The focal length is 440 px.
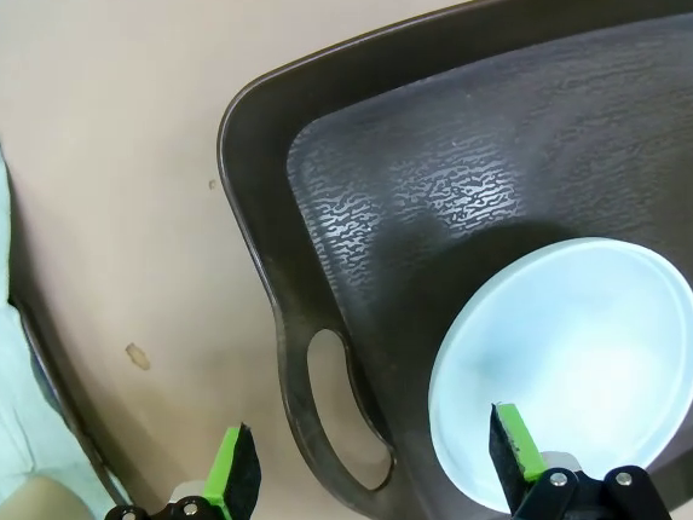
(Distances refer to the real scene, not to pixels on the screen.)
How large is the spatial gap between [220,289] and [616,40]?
218mm

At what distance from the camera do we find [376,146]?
0.170 m

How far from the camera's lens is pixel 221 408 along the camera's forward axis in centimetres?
19.7

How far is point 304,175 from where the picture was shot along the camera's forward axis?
0.564 ft

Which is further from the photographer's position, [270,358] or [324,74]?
[270,358]

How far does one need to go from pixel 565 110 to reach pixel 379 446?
180mm

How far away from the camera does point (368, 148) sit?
0.170 meters

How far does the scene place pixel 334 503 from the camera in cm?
21.4

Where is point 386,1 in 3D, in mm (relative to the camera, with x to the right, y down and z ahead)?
(16, -106, 158)

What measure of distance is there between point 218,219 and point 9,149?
0.382 ft

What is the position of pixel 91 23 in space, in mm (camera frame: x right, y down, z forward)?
(-114, -106, 153)

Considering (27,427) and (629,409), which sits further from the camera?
(27,427)

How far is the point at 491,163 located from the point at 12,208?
0.224 meters

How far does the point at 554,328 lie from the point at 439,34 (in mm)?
121

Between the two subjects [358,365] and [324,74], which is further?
[358,365]

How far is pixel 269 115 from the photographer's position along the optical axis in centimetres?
15.5

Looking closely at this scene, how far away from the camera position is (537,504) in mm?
88

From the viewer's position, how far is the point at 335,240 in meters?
0.178

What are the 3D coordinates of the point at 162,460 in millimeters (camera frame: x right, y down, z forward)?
(-98, 106, 202)

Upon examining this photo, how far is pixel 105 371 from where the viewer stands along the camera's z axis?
0.622 feet

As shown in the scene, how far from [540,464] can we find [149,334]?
0.550 ft
